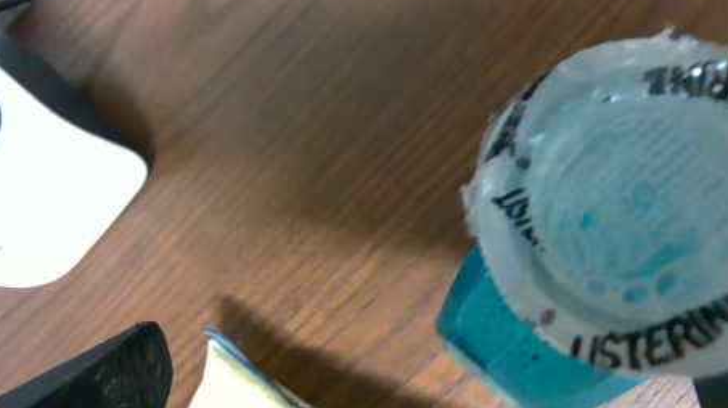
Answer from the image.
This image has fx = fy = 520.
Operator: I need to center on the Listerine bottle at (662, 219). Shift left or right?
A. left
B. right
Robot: B
